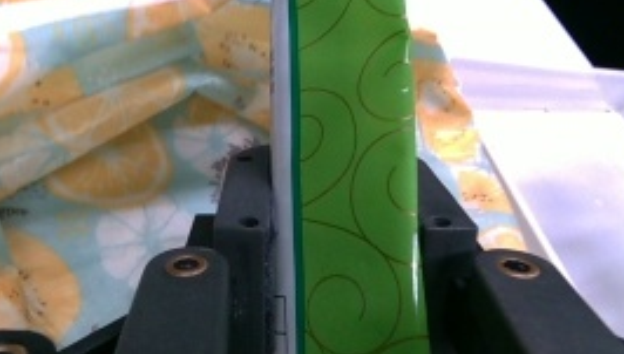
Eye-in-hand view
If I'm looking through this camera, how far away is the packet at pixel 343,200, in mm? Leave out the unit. 82
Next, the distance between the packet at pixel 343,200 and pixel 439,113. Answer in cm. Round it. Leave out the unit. 19
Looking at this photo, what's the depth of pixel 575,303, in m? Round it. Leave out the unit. 0.07
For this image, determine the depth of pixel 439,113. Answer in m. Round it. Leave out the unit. 0.26
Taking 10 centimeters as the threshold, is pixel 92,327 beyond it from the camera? Yep.
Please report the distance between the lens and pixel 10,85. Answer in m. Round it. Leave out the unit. 0.13
